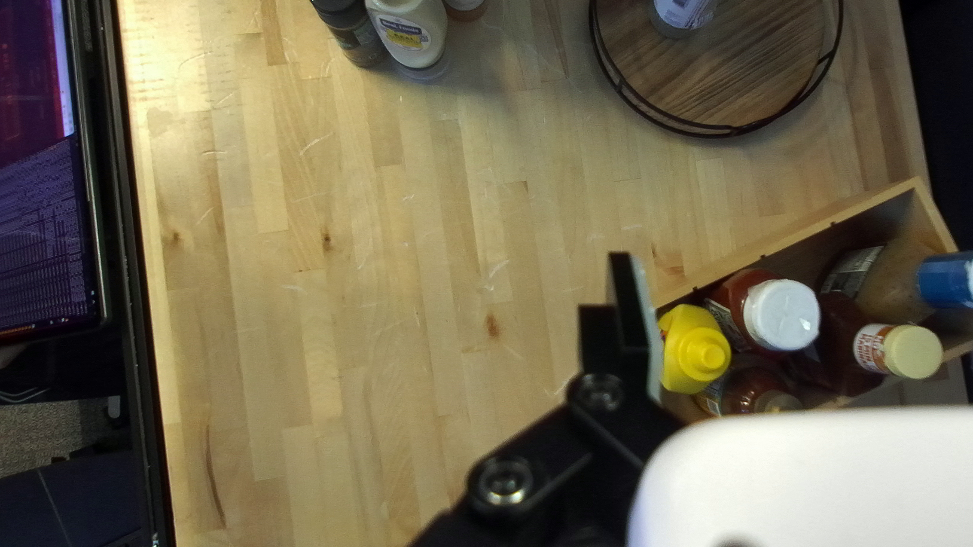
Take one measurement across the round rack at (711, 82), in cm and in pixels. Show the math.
True size ≈ 24.6 cm
Edge pixels: (592, 45), (839, 45)
Apparent size = 839 - 592 = 247 px
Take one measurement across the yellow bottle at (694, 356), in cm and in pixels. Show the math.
True size ≈ 6.8 cm
Edge pixels: (692, 305), (697, 391)
Apparent size = √((697 - 692)² + (391 - 305)²) = 86 px
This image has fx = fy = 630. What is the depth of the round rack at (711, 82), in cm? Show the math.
Depth = focal length · true size / apparent size = 630 · 24.6 / 247 = 62.7 cm
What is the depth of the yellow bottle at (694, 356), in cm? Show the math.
Depth = focal length · true size / apparent size = 630 · 6.8 / 86 = 49.8 cm
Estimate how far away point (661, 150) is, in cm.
61.9
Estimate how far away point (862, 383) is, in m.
0.489
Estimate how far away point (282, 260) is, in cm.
58.2
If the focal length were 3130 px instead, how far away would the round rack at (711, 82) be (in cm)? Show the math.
Depth = focal length · true size / apparent size = 3130 · 24.6 / 247 = 311.7 cm
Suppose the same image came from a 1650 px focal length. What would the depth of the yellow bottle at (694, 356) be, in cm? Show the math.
Depth = focal length · true size / apparent size = 1650 · 6.8 / 86 = 130.5 cm
